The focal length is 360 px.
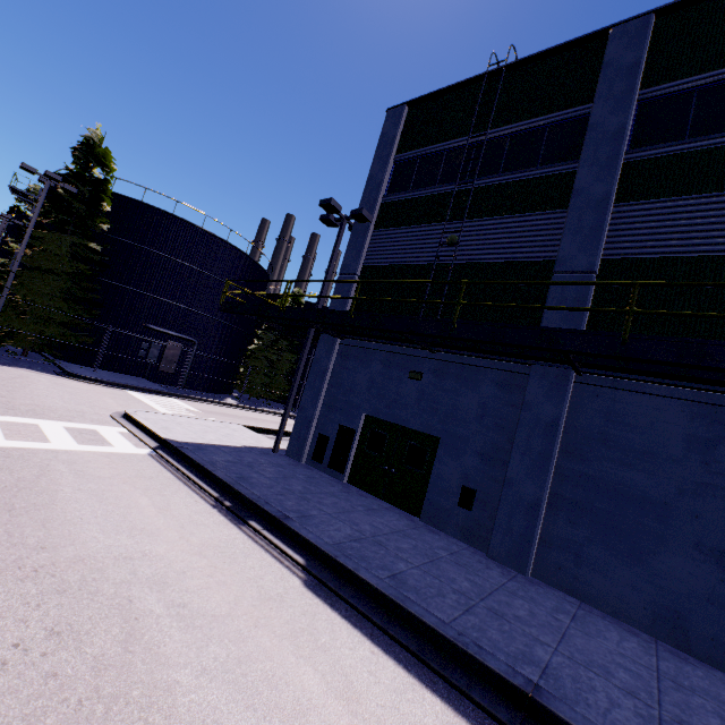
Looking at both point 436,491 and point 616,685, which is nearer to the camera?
point 616,685

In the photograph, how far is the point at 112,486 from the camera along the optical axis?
749cm

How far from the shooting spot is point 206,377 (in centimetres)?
3006

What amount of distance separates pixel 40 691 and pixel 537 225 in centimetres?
1260

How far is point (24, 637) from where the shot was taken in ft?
11.6

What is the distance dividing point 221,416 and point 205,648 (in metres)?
17.9

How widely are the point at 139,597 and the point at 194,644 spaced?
3.42 feet

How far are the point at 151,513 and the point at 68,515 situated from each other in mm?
1256

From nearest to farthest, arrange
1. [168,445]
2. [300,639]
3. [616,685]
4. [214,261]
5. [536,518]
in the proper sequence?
[300,639] < [616,685] < [536,518] < [168,445] < [214,261]

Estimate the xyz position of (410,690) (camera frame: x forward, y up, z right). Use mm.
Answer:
(4266, -3859, 567)

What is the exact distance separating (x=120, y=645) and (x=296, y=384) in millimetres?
10535

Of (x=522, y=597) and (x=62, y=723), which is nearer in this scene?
(x=62, y=723)

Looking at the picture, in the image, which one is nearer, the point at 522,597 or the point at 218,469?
the point at 522,597

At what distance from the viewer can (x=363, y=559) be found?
6.79m

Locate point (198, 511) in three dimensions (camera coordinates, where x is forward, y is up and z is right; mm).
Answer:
(7465, -3068, -3371)

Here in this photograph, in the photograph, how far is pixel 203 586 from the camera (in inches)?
201

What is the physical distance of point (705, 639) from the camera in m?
6.57

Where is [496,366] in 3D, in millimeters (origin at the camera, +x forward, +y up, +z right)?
(10086, -110, 3735)

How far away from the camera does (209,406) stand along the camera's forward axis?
23.5m

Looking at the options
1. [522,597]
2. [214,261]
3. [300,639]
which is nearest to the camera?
[300,639]

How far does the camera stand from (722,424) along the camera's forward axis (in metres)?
7.12

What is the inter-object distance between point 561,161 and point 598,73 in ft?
8.74

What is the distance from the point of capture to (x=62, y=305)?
69.3 feet
